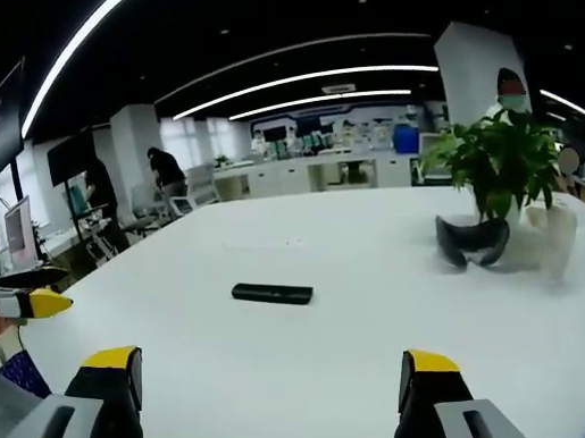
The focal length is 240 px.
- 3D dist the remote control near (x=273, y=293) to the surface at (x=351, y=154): 2.4 m
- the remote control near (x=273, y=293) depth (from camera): 0.4 m
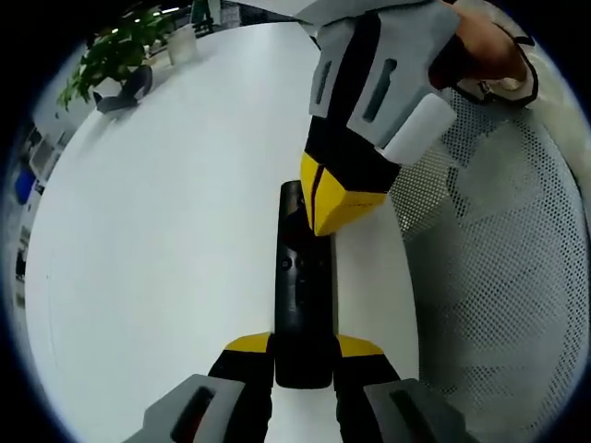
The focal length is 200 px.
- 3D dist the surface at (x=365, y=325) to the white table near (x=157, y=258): 0.2 m
